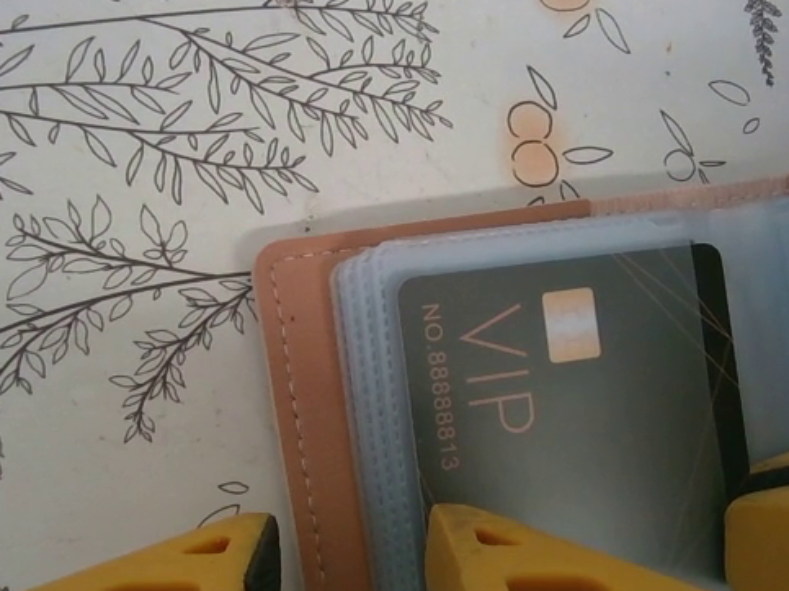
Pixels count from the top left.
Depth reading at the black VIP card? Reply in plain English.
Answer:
It's about 0.098 m away.
